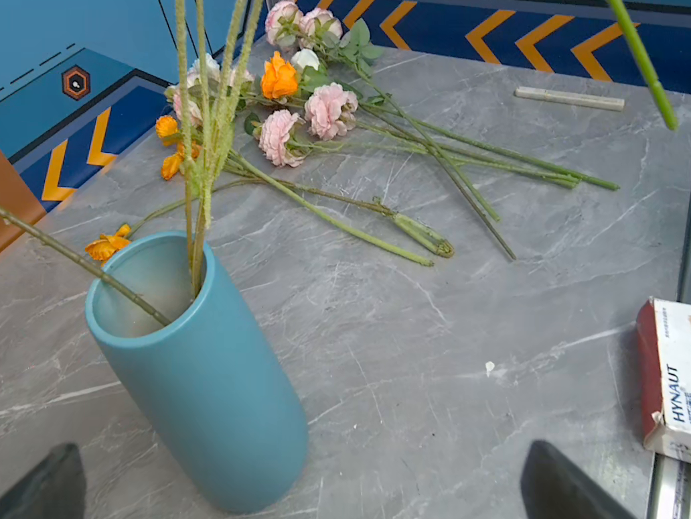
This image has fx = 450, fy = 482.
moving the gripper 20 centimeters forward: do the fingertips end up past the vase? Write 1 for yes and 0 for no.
1
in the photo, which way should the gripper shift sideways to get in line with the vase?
left
